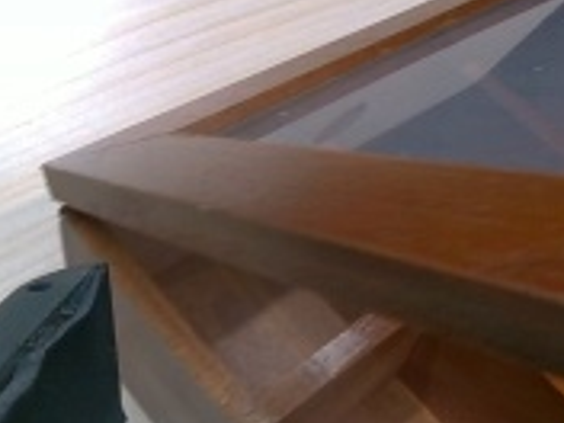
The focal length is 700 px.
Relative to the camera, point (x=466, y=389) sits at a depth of 18.6 centimetres.
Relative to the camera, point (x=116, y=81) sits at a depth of 26.6 centimetres.
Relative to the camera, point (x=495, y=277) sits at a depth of 6.4 centimetres.
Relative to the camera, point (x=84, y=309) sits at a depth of 8.2 centimetres.
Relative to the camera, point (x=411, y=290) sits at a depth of 7.3 centimetres.
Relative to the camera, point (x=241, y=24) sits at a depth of 29.9 centimetres.
